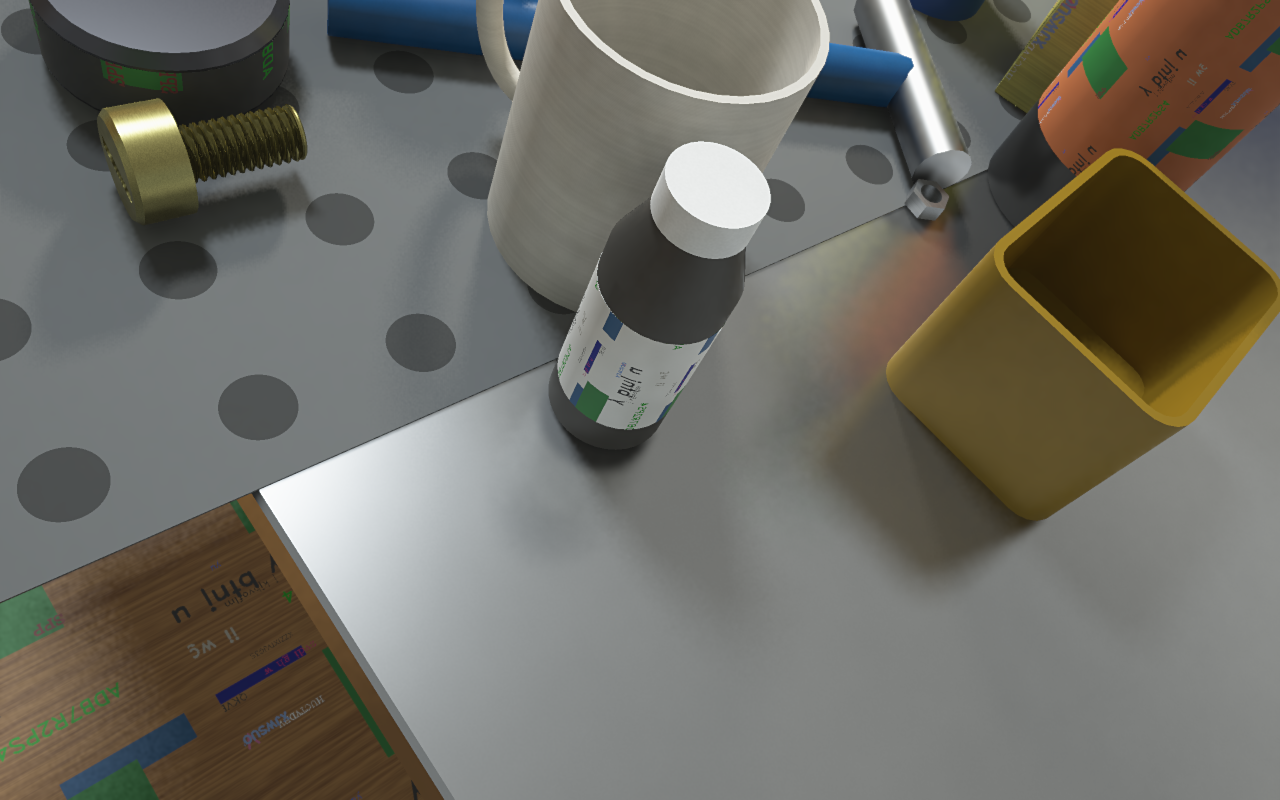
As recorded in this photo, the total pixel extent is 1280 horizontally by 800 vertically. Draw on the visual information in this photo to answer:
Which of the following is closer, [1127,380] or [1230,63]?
[1230,63]

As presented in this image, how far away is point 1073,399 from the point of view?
0.351 meters

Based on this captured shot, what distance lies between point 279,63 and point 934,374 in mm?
270

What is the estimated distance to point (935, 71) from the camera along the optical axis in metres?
0.483

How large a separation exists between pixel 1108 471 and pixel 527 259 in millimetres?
219

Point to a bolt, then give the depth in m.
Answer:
(178,158), 0.326 m

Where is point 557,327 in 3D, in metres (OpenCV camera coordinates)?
(-0.030, -0.026, 0.377)

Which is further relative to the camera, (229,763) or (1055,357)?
(229,763)

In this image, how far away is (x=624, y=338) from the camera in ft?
1.000

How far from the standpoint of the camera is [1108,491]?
1.367 feet

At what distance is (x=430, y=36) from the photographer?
41.3 centimetres

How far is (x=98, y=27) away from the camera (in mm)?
340

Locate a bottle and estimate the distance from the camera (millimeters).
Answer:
(658, 297), 288 millimeters

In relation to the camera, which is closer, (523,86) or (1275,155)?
(523,86)

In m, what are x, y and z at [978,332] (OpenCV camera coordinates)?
(0.120, -0.024, 0.365)

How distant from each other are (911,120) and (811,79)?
173 mm

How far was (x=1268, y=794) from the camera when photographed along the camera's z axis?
0.366m

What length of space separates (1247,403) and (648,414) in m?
0.302

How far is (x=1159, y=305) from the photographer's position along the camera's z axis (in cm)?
43.0
